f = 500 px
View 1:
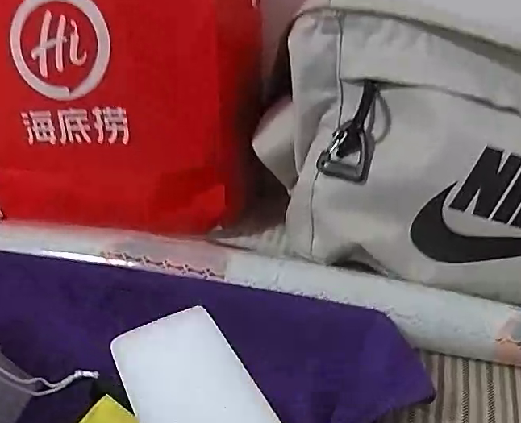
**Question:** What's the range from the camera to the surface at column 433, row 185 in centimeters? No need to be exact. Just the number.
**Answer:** 28

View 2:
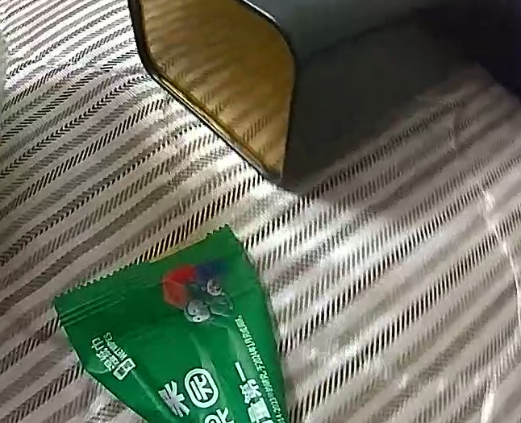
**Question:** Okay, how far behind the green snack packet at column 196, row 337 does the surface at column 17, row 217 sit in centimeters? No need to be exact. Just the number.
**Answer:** 3

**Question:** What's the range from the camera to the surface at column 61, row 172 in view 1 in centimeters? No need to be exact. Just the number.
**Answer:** 37

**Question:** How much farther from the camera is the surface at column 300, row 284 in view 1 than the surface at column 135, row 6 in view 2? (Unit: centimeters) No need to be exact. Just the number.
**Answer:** 12

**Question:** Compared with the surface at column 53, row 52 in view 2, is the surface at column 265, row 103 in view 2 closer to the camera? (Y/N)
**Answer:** Y

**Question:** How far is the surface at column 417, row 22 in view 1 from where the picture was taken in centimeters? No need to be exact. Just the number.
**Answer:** 28

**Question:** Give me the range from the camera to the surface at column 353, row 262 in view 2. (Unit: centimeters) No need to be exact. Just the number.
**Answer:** 15

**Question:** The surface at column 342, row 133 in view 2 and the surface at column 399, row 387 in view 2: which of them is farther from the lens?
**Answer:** surface at column 342, row 133 in view 2

